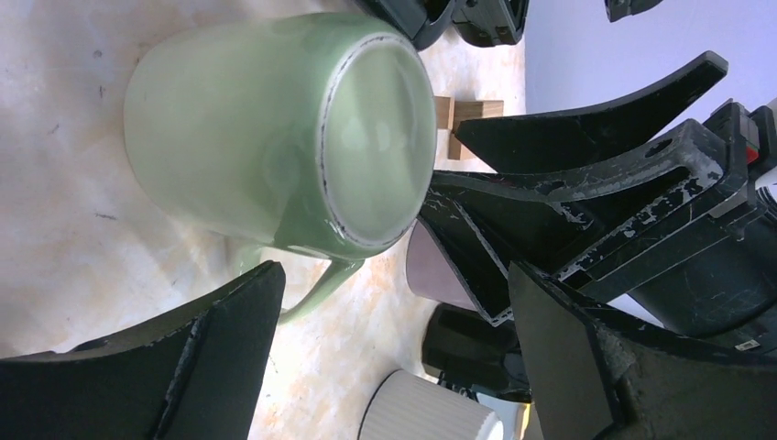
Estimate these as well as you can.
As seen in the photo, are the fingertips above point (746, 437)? yes
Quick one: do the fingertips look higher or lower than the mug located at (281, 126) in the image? lower
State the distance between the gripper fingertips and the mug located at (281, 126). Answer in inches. 2.7
